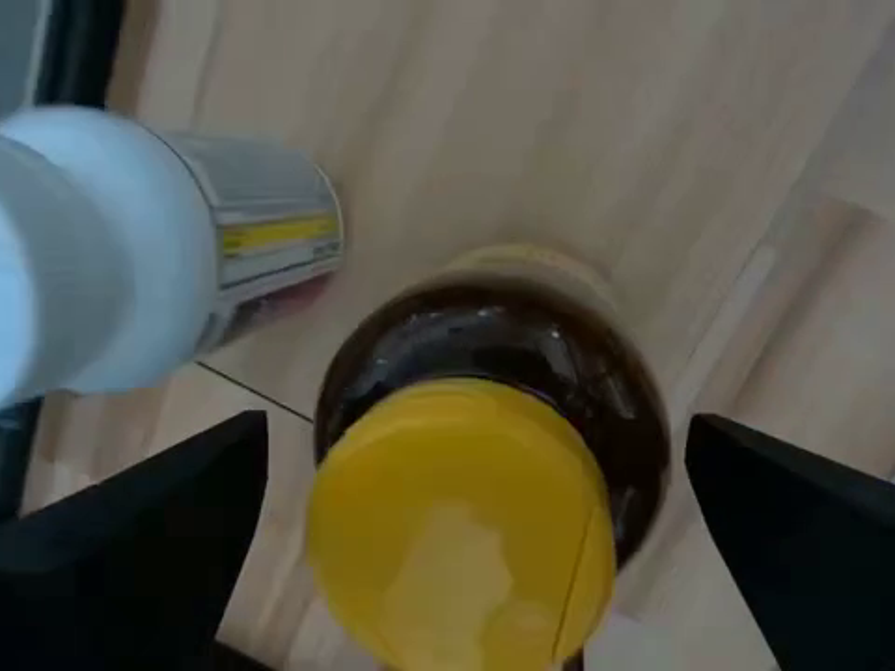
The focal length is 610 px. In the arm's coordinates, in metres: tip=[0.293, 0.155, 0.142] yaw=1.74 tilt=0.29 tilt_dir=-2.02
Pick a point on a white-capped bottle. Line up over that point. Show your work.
White-capped bottle: at (60, 261)
Going straight down, the gripper lands at: (492, 446)
Gap right in the picture ≈ -0.075 m
Gap up in the picture ≈ 0.034 m
Picture right, in the arm's axes = (cos(yaw), sin(yaw)) = (cos(1.74), sin(1.74)) = (-0.168, 0.986)
Picture up, in the arm's axes = (-sin(yaw), cos(yaw)) = (-0.986, -0.168)
Move = gap right × picture right + gap up × picture up = -0.075 × (-0.168, 0.986) + 0.034 × (-0.986, -0.168) = (-0.021, -0.080) m
New position = tip + move = (0.293, 0.155) + (-0.021, -0.080) = (0.272, 0.075) m
Length of the move = √((-0.021)² + (-0.080)²) = 0.083 m
Lined up before the move (within 0.02 m)? 0.083 ≥ 0.02, so no
